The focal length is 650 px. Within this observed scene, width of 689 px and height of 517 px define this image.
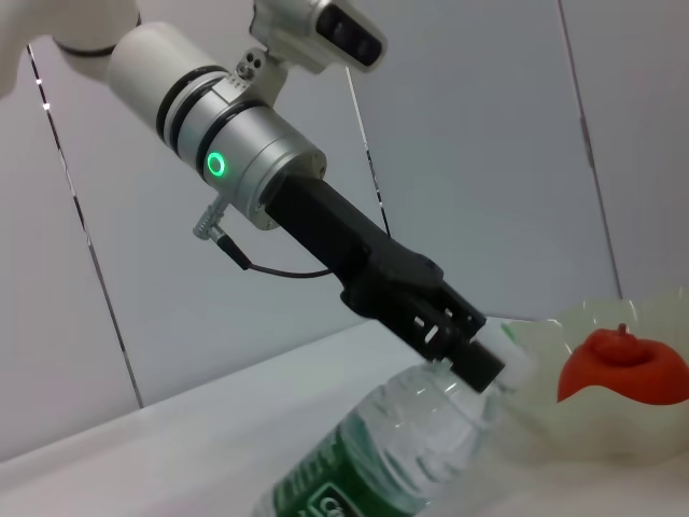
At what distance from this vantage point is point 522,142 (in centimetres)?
69.1

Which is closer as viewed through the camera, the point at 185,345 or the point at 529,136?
the point at 529,136

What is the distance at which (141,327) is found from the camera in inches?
32.65

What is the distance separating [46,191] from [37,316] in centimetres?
14.8

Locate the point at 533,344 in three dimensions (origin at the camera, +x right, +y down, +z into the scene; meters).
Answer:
(0.150, 0.070, 0.542)

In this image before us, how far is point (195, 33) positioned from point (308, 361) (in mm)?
448

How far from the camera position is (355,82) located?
0.946 meters

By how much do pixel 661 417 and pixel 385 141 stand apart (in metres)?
0.625

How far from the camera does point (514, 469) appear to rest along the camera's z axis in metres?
0.424

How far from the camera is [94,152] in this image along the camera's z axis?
0.798 m

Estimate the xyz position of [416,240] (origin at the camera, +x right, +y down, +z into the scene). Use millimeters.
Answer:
(92, -28, 928)

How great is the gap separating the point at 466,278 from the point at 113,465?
46.9 cm

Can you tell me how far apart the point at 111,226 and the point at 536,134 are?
0.513m

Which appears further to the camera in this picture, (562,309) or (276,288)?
(276,288)

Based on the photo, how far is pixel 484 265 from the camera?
80.6 centimetres

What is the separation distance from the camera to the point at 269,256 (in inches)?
35.49

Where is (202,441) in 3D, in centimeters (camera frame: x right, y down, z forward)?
(-14.4, 17.6, 63.6)

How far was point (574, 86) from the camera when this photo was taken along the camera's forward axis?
61.4 centimetres

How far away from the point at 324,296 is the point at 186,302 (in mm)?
196

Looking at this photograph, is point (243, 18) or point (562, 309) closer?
point (562, 309)

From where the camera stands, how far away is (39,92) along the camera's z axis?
771 mm
